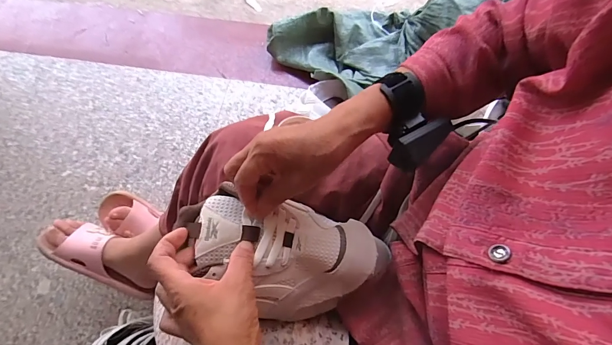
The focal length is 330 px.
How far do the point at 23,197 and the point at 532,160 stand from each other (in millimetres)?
1075

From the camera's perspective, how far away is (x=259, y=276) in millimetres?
326

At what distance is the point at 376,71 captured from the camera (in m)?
0.937

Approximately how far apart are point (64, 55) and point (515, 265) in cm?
127.6

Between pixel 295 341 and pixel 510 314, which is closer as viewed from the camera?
pixel 510 314

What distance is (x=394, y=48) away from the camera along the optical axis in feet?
3.096

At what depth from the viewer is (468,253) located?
22.4 cm

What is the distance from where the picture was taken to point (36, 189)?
851mm

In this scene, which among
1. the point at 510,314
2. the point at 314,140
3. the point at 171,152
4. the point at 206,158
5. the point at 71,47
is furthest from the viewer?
the point at 71,47

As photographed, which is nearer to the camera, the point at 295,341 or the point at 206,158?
the point at 295,341

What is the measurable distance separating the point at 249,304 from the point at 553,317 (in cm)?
20.3

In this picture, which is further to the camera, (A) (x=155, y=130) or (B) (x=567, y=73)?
(A) (x=155, y=130)

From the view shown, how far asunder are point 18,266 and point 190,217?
71.2 cm

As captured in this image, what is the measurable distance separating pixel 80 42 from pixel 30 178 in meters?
0.448

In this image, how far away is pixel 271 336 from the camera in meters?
0.346

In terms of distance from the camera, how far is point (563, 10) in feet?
0.801

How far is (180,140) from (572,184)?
85.3 centimetres

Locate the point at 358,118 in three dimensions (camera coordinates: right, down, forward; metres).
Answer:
(0.048, -0.049, 0.303)

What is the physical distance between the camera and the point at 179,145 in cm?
88.3

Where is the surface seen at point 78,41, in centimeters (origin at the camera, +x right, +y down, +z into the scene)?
(-70.8, -40.7, 103.1)

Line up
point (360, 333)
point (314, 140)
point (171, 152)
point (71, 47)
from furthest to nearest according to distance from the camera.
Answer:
point (71, 47)
point (171, 152)
point (360, 333)
point (314, 140)

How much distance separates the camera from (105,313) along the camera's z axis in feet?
2.399

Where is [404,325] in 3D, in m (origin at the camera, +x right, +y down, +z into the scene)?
(0.095, 0.147, 0.318)
